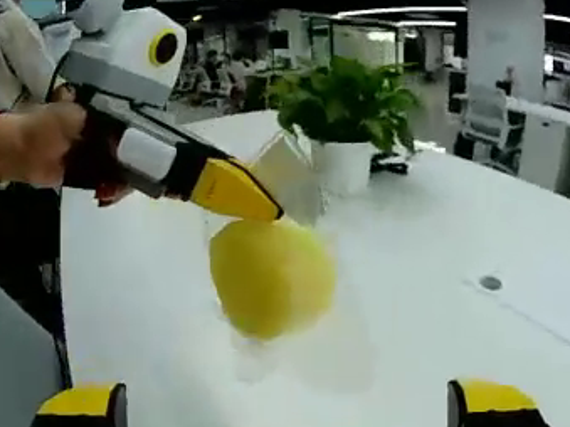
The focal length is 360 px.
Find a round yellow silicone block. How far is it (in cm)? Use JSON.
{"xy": [271, 269], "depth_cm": 20.2}
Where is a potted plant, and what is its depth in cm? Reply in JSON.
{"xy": [348, 106], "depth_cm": 71.9}
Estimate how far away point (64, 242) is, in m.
0.68
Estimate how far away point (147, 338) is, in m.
0.44
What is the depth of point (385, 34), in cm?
513.5
